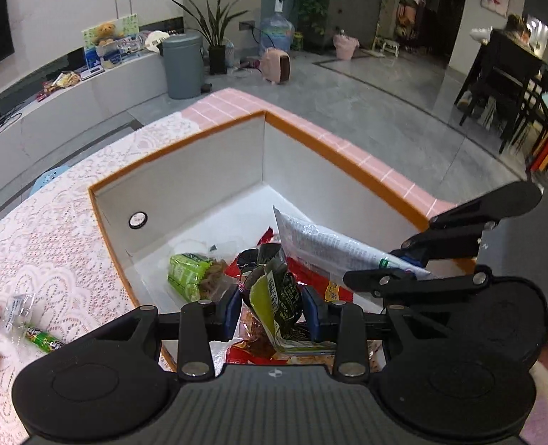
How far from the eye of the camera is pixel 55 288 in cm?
24.4

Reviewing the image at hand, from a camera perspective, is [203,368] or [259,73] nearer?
[203,368]

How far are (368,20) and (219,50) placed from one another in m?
1.93

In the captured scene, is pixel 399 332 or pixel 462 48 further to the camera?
pixel 462 48

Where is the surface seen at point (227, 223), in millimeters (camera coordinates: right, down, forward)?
(-56, 1, 322)

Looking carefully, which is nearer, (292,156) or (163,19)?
(292,156)

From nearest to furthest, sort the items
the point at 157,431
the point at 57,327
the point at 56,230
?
the point at 157,431 → the point at 57,327 → the point at 56,230

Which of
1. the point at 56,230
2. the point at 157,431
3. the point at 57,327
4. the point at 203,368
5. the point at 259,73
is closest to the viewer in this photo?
the point at 157,431

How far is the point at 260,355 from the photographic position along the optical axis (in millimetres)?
196

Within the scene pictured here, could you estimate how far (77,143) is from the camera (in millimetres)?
1168

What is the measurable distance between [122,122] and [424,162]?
1.64m

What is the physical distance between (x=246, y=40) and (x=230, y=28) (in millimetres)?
205

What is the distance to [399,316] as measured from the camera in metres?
0.09

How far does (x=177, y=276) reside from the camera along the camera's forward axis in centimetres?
23.3

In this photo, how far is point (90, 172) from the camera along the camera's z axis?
0.38 m

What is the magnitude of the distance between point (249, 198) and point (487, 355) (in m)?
0.32

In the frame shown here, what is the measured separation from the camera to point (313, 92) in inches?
61.43

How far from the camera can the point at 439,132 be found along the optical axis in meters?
1.42

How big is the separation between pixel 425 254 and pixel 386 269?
0.03 meters

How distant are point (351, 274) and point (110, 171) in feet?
1.32

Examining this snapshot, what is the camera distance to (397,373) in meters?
0.05

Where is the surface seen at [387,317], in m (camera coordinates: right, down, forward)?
(0.042, 0.035, 0.088)

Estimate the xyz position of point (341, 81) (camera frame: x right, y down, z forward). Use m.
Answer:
(0.501, -1.060, 1.766)
